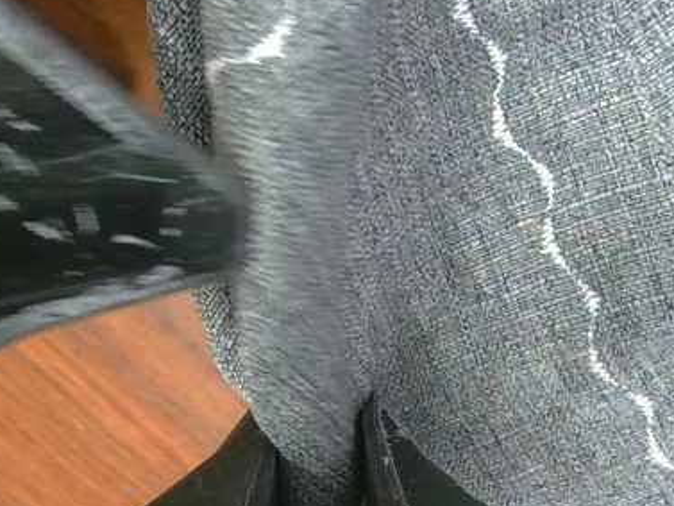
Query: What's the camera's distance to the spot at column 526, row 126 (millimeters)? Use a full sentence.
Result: Measured from the camera, the spot at column 526, row 126 is 124 millimeters away.
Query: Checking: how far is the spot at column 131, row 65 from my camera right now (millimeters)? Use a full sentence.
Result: The spot at column 131, row 65 is at a depth of 144 millimeters.
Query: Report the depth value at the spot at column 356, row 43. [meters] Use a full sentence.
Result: Along the camera's viewing axis, the spot at column 356, row 43 is 0.111 meters out.
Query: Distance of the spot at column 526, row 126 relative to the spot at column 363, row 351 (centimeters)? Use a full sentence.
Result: The spot at column 526, row 126 lies at a distance from the spot at column 363, row 351 of about 5.0 centimeters.
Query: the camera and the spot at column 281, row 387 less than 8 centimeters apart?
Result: No.
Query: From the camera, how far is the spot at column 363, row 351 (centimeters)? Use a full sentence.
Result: Measured from the camera, the spot at column 363, row 351 is 13.5 centimeters away.
